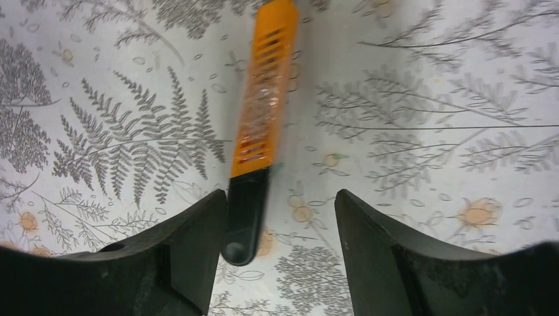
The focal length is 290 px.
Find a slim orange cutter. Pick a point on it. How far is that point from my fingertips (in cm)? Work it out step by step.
Where the fingertips would meet: at (280, 196), depth ≈ 14.9 cm
Slim orange cutter: at (276, 14), depth ≈ 15.0 cm
Forward = object depth − fingertip depth = 15.0 − 14.9 = 0.1 cm
Right of the fingertips ≈ -0.2 cm
Down from the fingertips ≈ -9.6 cm
Distance = √(forward² + right² + down²) = √(0.1² + (-0.2)² + (-9.6)²) = 9.6 cm
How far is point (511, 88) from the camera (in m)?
0.145
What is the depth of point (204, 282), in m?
0.109
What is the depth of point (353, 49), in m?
0.158
